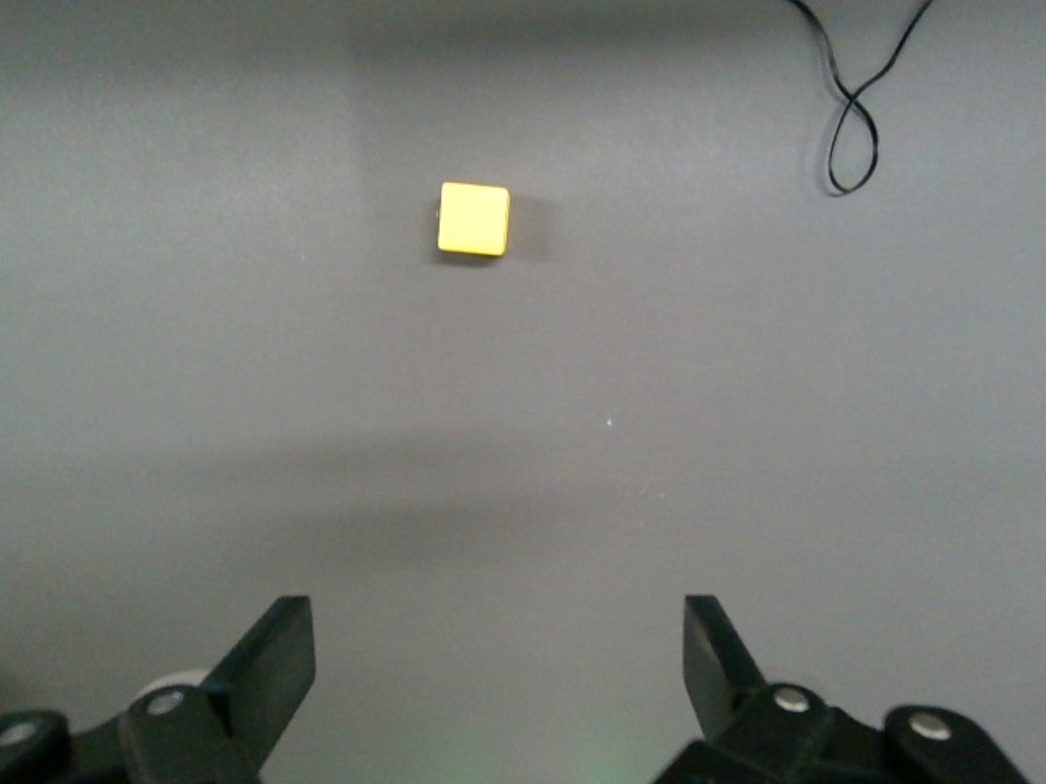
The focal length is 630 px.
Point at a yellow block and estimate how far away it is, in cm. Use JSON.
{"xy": [474, 211], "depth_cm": 48.6}
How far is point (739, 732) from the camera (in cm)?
10.0
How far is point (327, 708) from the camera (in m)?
0.639
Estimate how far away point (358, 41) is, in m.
0.501
